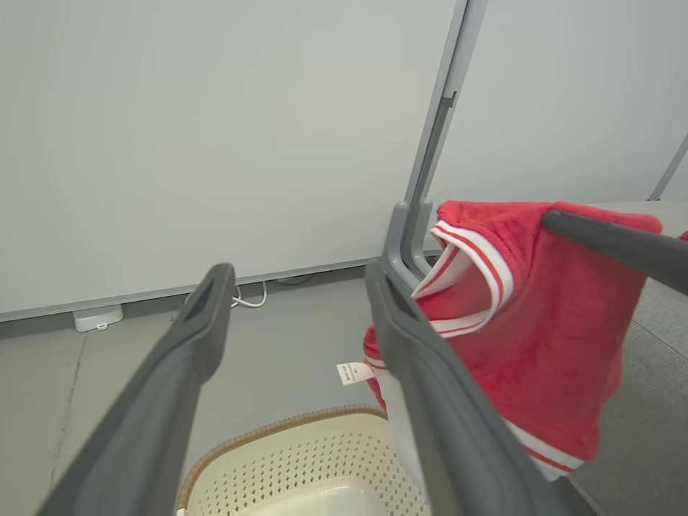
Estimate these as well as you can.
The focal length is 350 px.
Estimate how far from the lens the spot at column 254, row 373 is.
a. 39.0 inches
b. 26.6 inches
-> b
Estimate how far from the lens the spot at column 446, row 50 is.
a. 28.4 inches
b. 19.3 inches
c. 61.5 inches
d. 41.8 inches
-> a
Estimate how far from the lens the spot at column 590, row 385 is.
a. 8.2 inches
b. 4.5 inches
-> a
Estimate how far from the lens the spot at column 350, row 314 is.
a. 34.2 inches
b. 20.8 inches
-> a
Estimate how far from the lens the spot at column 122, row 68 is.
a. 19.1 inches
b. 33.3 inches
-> a
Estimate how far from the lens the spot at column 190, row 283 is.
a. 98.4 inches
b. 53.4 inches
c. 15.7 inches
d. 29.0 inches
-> d
